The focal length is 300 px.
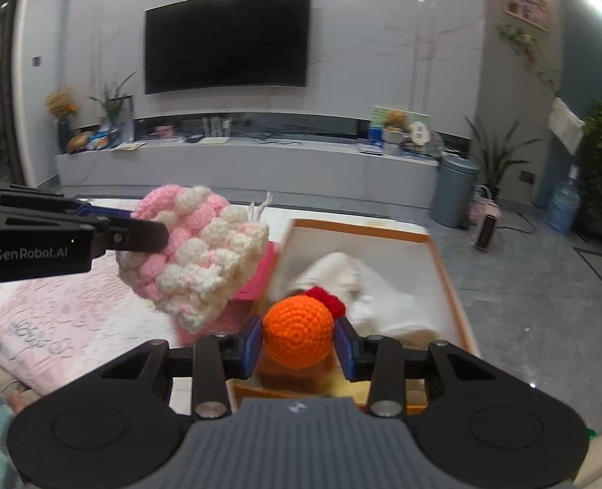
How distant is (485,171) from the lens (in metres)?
1.775

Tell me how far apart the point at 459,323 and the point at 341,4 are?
1971 millimetres

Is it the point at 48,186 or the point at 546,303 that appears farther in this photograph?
the point at 48,186

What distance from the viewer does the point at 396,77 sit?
1636mm

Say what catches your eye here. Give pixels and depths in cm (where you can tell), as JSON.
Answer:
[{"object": "dark wall-mounted television", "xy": [227, 42], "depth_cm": 155.5}, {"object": "pink-and-white lace cloth", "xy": [65, 315]}, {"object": "orange crocheted ball", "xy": [298, 330], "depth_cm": 12.5}, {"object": "grey bin", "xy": [452, 191], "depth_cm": 152.0}, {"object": "long pale media bench", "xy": [244, 159], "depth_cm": 180.3}, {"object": "orange-rimmed box", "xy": [445, 280], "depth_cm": 34.1}]

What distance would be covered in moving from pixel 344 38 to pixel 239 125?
0.941 meters

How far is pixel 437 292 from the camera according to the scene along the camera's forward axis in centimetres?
35.6

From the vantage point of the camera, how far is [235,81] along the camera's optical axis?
1.698 m

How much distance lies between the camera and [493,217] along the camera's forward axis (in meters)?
1.285

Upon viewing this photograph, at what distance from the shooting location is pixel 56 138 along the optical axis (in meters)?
1.987

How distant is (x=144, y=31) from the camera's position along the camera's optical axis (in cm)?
150.9

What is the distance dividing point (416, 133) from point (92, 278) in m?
1.872

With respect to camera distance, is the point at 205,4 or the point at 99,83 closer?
the point at 205,4

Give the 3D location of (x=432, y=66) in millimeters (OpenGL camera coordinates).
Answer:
(852, 1162, -1556)

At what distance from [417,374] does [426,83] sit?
204.5 cm

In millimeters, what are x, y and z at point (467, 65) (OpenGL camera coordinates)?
(1106, 1198, -1498)

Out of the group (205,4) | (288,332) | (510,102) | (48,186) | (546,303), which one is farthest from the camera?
(48,186)

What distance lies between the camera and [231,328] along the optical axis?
12.70 inches
